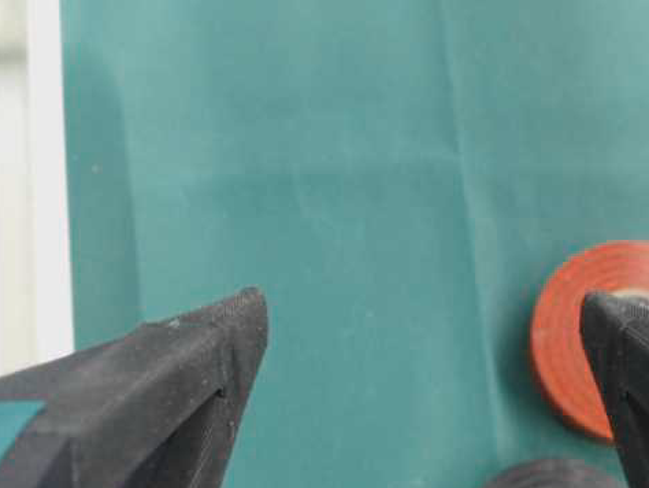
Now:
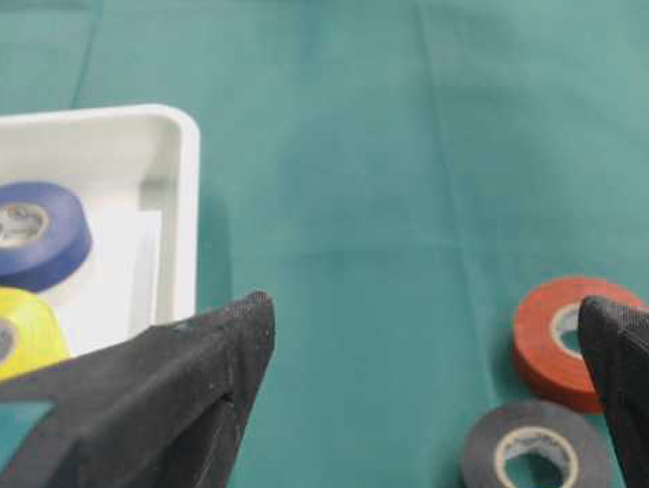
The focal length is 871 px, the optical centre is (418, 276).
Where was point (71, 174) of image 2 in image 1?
out of view
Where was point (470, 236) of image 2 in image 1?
[475, 147]
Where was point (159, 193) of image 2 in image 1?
[22, 72]
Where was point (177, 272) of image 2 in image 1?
[41, 274]
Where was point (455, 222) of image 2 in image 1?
[454, 122]
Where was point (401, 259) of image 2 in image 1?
[376, 189]
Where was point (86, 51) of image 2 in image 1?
out of view
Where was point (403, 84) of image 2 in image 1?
out of view
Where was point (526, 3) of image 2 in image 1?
out of view
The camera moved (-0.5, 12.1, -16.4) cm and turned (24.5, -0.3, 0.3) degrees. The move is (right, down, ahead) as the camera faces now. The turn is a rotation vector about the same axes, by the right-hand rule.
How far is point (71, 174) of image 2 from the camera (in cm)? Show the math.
In image 1: out of view, so can't triangulate
Depth ≈ 52.0 cm
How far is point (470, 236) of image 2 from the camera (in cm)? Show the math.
In image 1: (475, 147)
Lens distortion: small
Corrected for the turn = (475, 147) rotated by (-24.5, 0.3, -0.3) degrees = (482, 527)
Disparity in y = 527 − 236 = 291 px
Pixels from centre = 527 − 276 = 251 px
Depth = (focal length × move down − pixels from centre × move ahead) / disparity = (871 × 12.1 − 251 × (-16.4)) / 291 = (10539.1 − (-4116.4)) / 291 = 14655.5 / 291 = 50.4 cm
